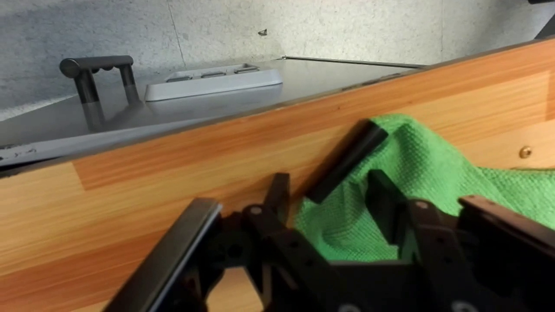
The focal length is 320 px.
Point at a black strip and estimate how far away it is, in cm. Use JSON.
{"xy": [347, 162], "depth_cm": 16.5}
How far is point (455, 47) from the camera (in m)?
0.79
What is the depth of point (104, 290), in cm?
17.3
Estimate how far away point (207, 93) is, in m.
0.27
